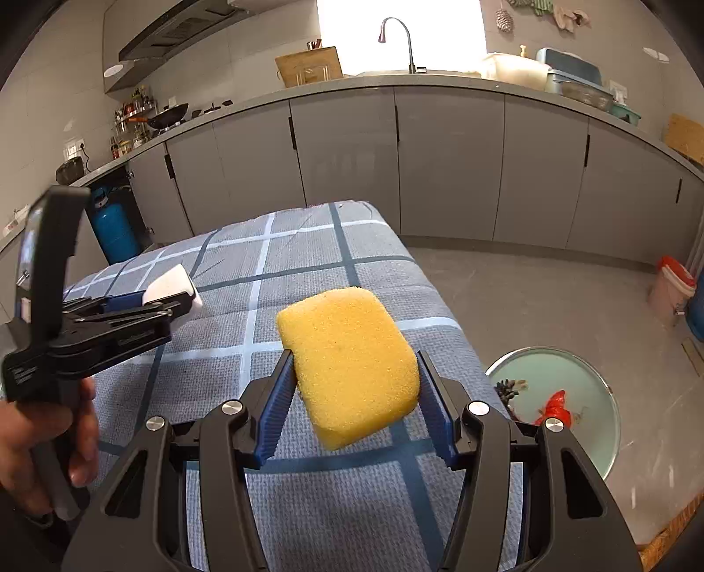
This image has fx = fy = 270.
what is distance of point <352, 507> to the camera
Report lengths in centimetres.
11.6 cm or so.
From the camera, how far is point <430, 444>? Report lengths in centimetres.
Roughly 14.2 cm from the viewpoint.
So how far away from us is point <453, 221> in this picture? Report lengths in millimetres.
It's 1094 mm away.
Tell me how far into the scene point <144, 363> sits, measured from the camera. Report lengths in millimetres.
The camera is 209 mm from point <144, 363>.
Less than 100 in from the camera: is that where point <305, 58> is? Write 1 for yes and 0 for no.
1
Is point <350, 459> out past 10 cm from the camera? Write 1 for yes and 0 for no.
1
